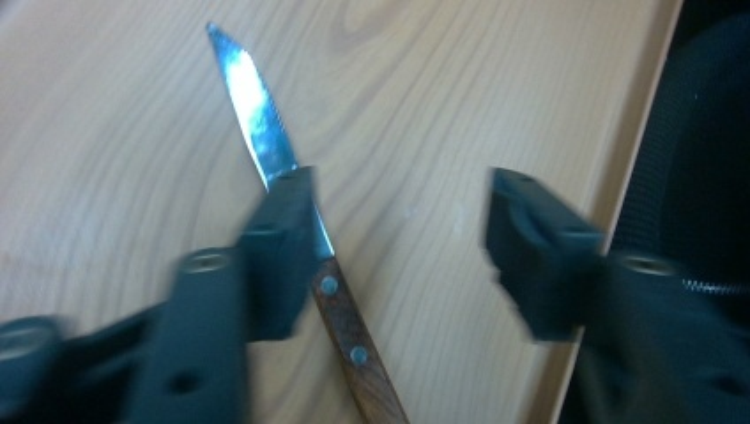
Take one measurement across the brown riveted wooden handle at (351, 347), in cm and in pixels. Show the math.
Physical size ~ 1.3 cm
Edge pixels: (339, 353), (370, 339)
Size in pixels = sqrt((370 - 339)**2 + (353 - 339)**2) = 34 px
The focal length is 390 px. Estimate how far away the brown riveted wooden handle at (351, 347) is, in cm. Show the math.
Depth = focal length * physical size / size in pixels = 390 * 1.3 / 34 = 14.9 cm
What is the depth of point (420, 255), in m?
0.162
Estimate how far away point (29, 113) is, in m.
0.141
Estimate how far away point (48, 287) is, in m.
0.133
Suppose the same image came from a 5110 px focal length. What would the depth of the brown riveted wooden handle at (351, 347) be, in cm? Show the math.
Depth = focal length * physical size / size in pixels = 5110 * 1.3 / 34 = 195.4 cm
